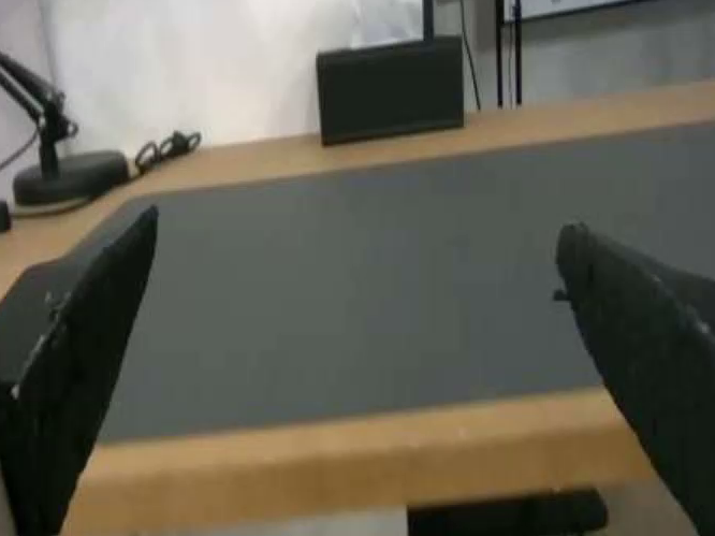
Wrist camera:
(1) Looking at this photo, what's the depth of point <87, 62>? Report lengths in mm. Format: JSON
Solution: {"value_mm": 812}
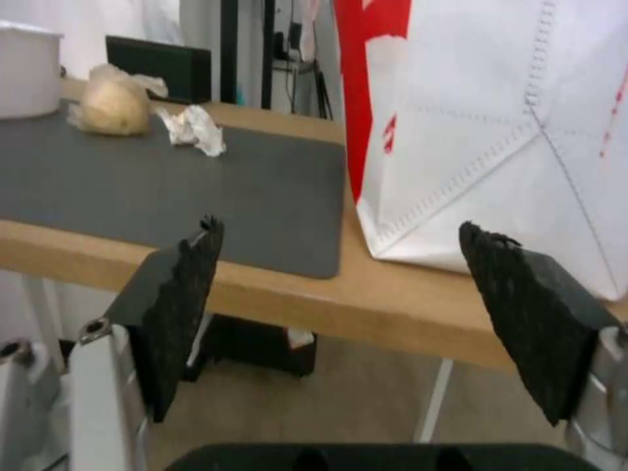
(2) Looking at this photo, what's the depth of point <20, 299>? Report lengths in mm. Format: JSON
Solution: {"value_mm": 1094}
